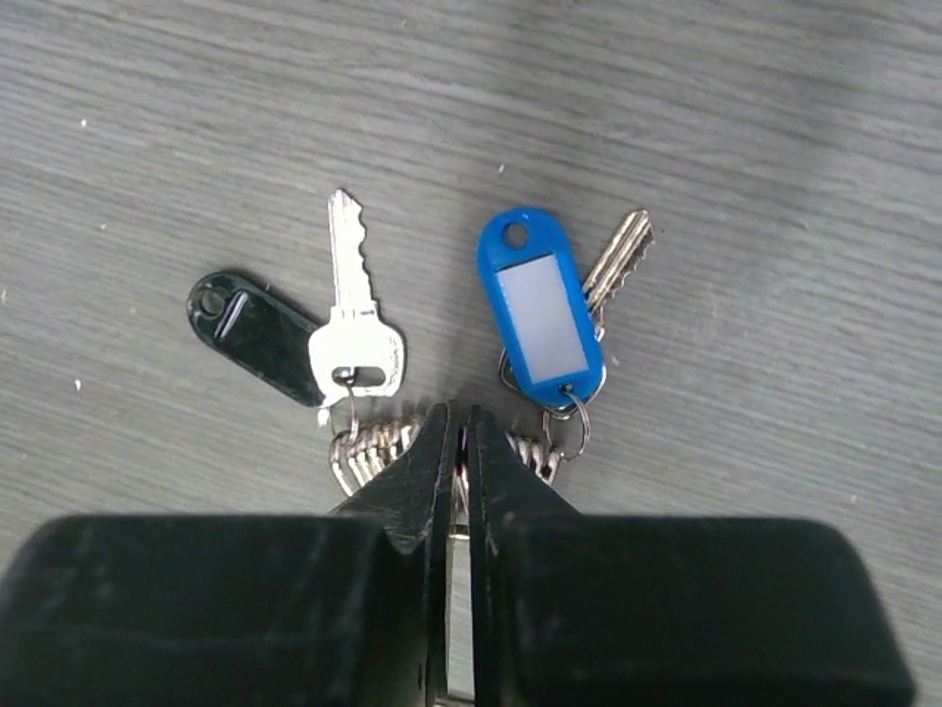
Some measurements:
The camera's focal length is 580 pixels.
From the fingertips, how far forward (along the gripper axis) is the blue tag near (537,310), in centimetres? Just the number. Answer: 1.3
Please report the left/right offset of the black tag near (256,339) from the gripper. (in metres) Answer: left 0.055
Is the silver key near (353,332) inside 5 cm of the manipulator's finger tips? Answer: Yes.
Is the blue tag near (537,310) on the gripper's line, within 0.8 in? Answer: No.
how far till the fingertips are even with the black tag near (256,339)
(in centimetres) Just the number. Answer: 1.9
